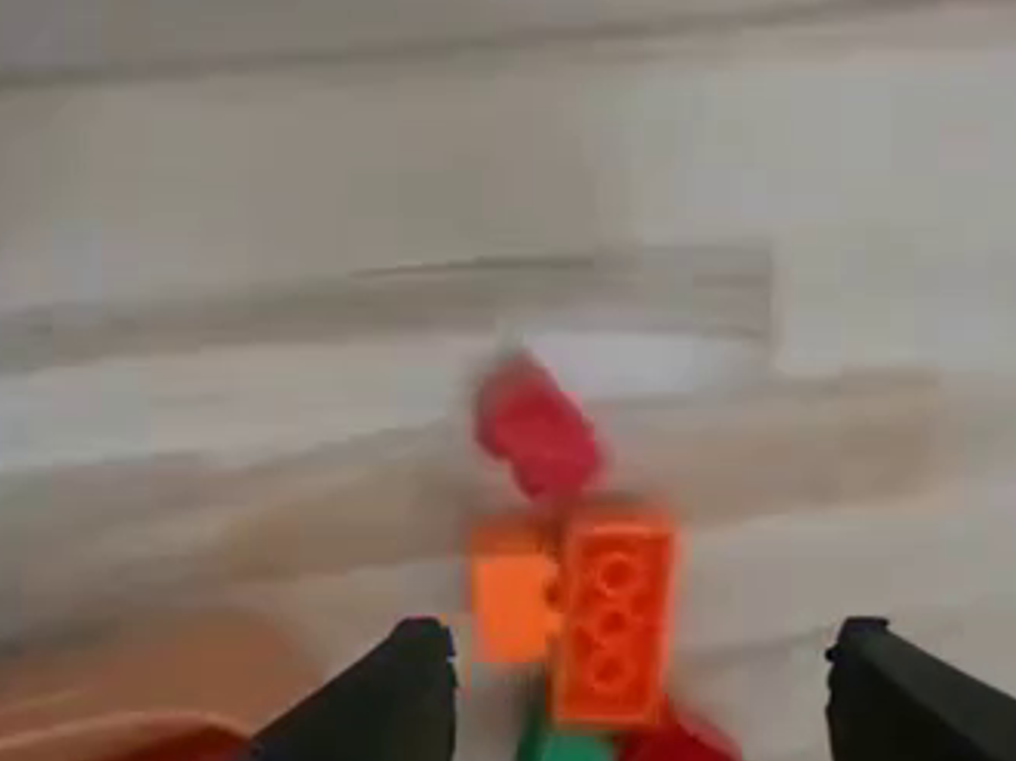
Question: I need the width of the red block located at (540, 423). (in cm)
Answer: 2.8 cm

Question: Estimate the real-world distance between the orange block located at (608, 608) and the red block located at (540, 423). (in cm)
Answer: 5.8 cm

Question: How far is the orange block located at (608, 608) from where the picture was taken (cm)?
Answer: 28.9 cm

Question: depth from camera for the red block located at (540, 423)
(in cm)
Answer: 27.6 cm

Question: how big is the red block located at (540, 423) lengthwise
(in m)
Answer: 0.044 m

